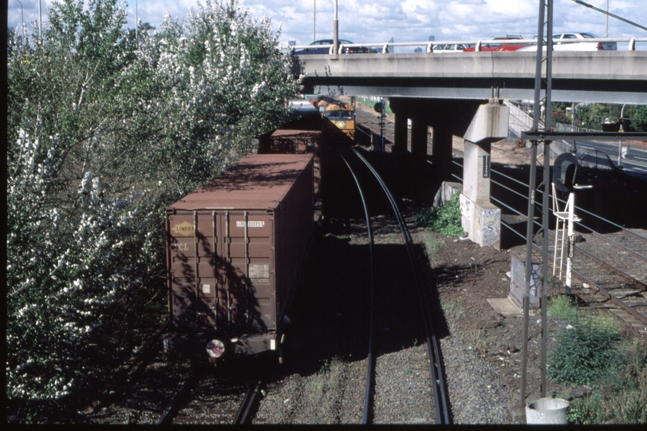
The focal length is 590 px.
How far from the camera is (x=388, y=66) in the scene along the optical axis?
76.5ft

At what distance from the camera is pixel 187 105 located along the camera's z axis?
13.8 m

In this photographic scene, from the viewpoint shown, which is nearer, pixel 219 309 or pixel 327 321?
pixel 219 309

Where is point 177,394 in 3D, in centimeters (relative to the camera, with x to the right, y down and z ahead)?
(-230, 282, 935)

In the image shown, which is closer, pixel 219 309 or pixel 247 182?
pixel 219 309

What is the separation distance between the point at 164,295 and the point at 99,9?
7.28 meters

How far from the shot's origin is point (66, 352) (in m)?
7.62

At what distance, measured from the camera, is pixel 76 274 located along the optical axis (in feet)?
25.8

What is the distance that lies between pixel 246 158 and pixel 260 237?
7.40 m

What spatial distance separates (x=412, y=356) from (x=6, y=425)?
843 centimetres

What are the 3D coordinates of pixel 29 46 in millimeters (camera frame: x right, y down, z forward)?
(-7869, -4510, 15898)

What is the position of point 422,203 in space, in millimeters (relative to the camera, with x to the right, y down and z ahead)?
(4862, -608, 29234)

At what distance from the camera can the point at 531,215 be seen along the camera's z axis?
8.58 m

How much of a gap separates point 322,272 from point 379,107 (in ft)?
119

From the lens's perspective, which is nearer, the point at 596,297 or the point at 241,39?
the point at 596,297

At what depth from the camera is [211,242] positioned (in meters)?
9.67

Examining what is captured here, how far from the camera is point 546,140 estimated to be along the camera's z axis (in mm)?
7785

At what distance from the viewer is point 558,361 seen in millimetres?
10164

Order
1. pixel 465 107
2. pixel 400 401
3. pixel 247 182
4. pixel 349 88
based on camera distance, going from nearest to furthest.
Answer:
pixel 400 401 < pixel 247 182 < pixel 465 107 < pixel 349 88

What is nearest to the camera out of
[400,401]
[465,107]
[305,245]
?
[400,401]

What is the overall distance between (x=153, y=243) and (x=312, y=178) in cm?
753

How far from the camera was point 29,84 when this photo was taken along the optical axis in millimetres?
12922

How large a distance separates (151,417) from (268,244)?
3119mm
